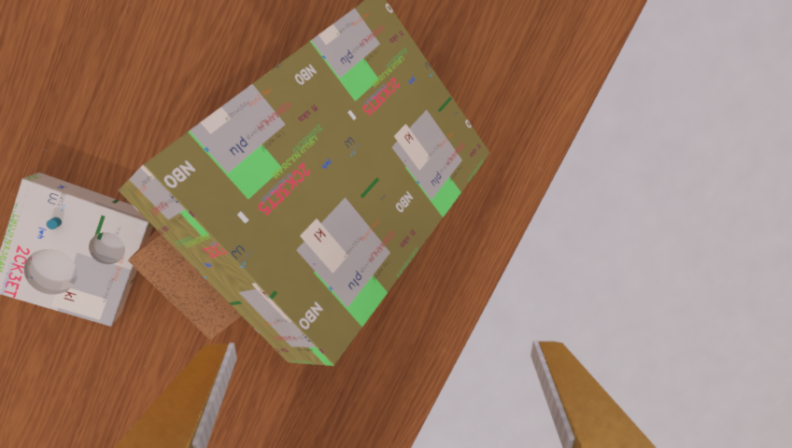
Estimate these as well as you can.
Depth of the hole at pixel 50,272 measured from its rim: 0.6 cm
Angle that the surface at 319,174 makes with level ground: 38°
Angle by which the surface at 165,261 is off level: 0°
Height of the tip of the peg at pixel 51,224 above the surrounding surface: 0.6 cm
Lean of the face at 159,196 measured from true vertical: 38°
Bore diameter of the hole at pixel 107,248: 2.0 cm
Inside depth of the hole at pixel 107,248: 0.8 cm
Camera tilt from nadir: 18°
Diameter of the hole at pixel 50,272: 2.9 cm
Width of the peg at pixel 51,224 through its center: 0.6 cm
